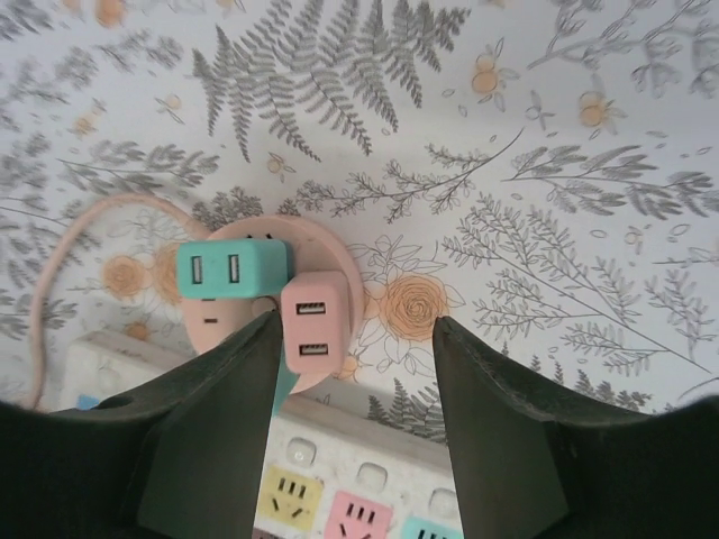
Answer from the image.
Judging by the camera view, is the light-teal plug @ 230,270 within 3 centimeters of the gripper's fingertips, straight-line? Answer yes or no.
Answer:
no
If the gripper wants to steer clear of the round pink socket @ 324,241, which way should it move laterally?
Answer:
right
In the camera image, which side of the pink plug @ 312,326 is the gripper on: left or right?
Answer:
right
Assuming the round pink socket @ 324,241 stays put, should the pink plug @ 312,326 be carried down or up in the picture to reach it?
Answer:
up
